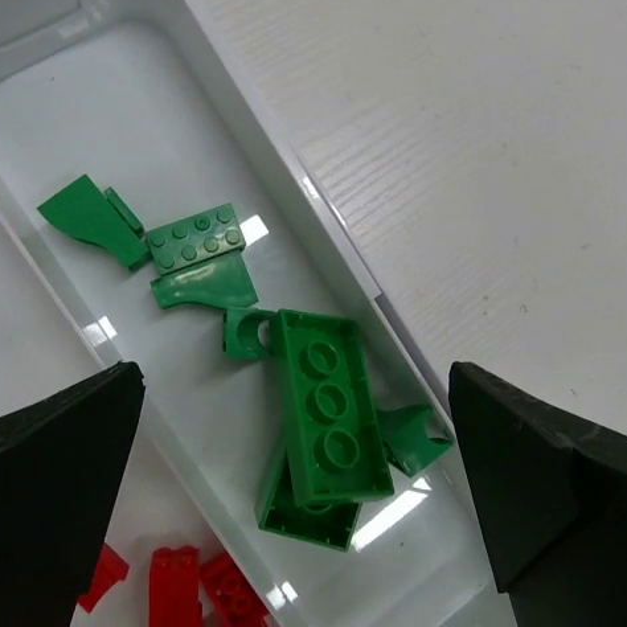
> distance from camera to the green brick at (336,449), in millimeters? Just the number.
162
> Which way is the red lego at (173,568), left or right of the gripper jaws?
left
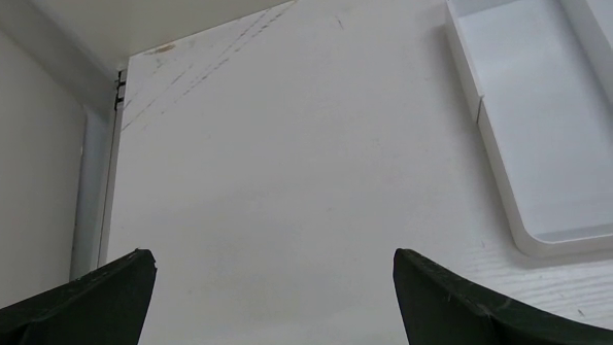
> distance from camera to the white tray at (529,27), in millimeters? Just the number.
380
> Which way is the white tray, left or right of the gripper jaws?
right
